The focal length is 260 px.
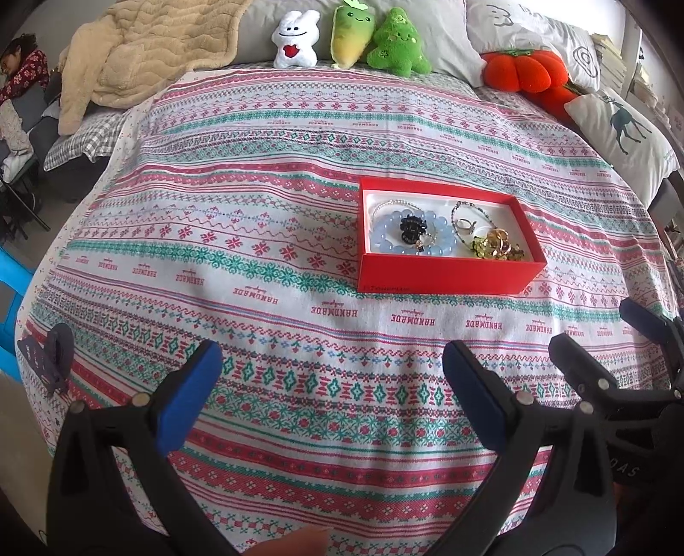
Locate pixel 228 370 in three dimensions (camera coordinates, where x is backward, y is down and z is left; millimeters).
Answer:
(-188, 80, 82)

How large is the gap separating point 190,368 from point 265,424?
112 millimetres

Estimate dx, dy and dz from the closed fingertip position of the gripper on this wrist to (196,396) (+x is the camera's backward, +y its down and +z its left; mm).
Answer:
(55, 10, 47)

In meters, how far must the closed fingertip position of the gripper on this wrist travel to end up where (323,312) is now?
0.091

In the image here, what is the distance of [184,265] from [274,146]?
0.626ft

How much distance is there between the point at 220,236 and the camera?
0.801 feet

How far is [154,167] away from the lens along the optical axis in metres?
0.311

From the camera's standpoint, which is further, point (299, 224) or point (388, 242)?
point (299, 224)

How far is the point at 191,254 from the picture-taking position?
22.7cm

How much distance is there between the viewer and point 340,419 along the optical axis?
0.164 metres

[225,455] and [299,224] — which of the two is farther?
[299,224]

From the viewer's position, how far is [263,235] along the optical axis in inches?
9.83

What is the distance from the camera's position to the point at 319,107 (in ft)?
1.248

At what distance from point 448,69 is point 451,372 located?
0.812 metres

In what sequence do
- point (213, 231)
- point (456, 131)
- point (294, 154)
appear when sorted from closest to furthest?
1. point (213, 231)
2. point (294, 154)
3. point (456, 131)

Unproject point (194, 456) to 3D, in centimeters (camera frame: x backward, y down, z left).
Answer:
(-14.2, 14.1, 10.3)

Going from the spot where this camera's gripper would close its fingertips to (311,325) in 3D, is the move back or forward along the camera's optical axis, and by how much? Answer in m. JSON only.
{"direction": "forward", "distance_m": 0.082}

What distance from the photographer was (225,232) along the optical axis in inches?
9.75

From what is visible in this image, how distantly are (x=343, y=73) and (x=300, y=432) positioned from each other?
1.799 feet

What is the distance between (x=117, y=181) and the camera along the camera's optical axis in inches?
13.22

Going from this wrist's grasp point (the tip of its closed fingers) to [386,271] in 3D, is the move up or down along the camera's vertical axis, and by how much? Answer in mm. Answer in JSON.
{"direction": "up", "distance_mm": 33}

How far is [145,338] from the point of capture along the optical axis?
19.2 cm

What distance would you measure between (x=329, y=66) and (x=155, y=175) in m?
0.488

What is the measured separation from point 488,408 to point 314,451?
5.29 inches

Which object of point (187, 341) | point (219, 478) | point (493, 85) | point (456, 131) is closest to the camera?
point (219, 478)

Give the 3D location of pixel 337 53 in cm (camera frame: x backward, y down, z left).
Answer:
(-47.1, -51.3, -1.7)

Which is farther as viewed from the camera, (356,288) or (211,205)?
(211,205)
